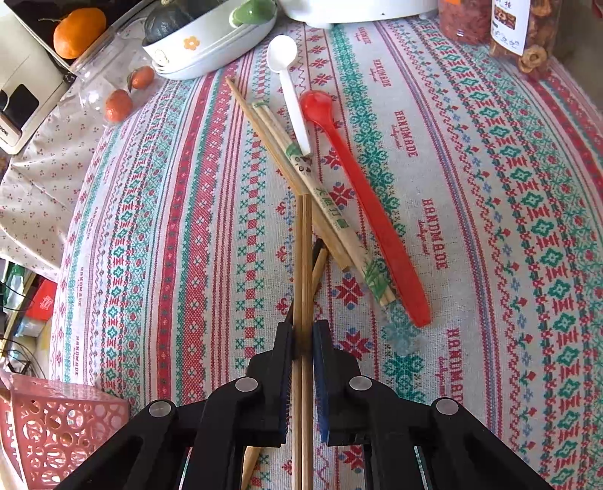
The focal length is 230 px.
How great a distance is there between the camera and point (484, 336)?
0.358 feet

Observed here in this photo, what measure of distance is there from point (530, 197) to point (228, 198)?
0.644ft

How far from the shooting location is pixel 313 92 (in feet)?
0.634

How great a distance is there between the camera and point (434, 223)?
137 millimetres

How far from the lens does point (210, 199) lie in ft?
0.631

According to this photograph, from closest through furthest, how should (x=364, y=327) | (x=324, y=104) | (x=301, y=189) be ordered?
(x=364, y=327)
(x=301, y=189)
(x=324, y=104)

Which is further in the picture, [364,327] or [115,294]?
[115,294]

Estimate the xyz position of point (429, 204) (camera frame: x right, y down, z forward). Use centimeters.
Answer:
(7.0, -2.7, 14.1)

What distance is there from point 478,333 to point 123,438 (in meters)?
0.145

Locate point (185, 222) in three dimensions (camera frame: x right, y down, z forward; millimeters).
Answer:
(-86, -23, 193)

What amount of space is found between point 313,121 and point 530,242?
0.162m

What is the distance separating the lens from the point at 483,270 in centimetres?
11.9

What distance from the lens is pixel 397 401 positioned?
0.227ft

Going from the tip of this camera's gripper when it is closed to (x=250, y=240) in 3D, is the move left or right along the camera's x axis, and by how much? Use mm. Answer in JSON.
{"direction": "left", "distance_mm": 34}

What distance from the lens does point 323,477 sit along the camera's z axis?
10.8cm

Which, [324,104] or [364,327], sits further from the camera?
[324,104]

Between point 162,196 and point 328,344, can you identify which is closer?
point 328,344

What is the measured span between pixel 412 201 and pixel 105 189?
0.315 metres

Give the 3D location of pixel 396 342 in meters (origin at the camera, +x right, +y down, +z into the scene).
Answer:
(0.045, 0.043, 0.123)

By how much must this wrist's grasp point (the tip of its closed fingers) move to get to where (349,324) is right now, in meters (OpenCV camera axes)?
(0.022, -0.001, 0.005)

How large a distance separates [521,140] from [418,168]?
0.084m

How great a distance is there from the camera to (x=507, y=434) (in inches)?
3.38

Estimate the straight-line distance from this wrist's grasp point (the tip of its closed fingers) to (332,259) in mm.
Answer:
42

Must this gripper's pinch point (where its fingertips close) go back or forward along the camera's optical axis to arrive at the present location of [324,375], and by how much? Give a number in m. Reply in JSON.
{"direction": "back", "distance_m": 0.045}

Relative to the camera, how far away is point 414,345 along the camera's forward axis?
4.73 inches

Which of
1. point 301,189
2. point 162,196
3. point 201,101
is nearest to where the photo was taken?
point 301,189

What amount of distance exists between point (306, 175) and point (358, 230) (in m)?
0.047
